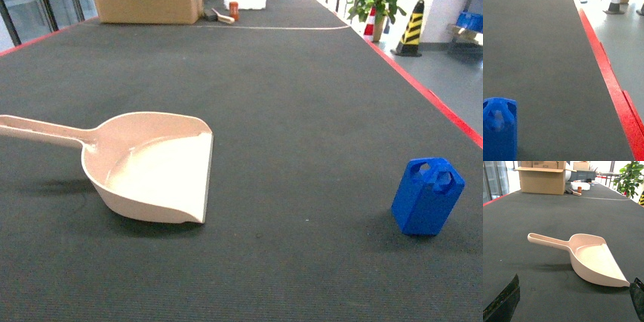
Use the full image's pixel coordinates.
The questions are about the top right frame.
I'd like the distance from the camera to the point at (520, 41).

76.0 cm

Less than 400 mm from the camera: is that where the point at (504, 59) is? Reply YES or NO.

NO

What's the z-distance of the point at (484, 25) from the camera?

84.7 cm

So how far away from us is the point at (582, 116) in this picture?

46.5 cm

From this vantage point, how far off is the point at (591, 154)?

38.9 cm

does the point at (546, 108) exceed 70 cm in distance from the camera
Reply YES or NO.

NO

